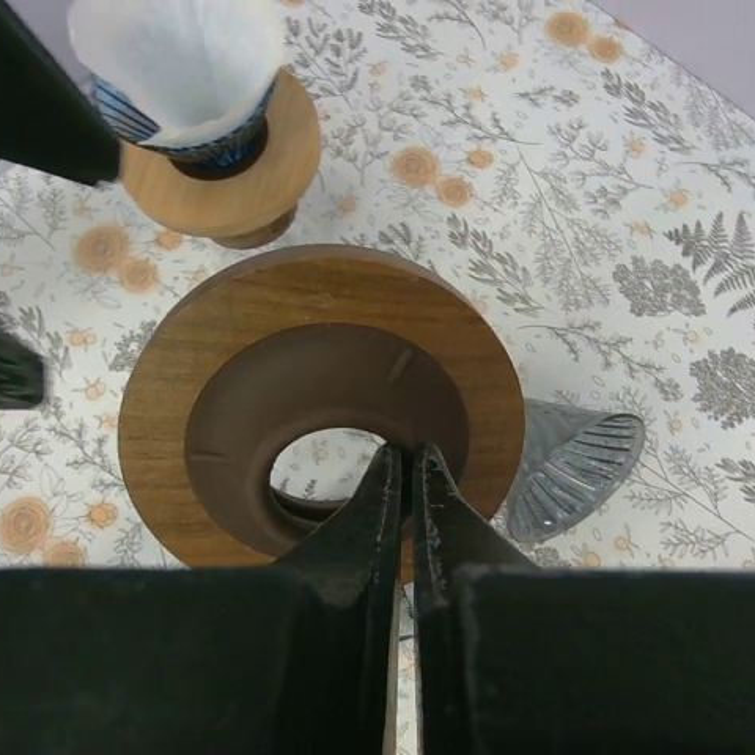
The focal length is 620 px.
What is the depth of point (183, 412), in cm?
13.9
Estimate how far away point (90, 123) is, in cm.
15.3
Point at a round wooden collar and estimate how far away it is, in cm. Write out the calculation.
Position in the image: (305, 338)
Edges: (120, 437), (508, 357)
Size in the image = sqrt((508 - 120)^2 + (437 - 357)^2) = 396 px
Physical size ≈ 9.2 cm
Distance = focal length * physical size / size in the image = 620 * 9.2 / 396 = 14.4 cm
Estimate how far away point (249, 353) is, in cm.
13.4
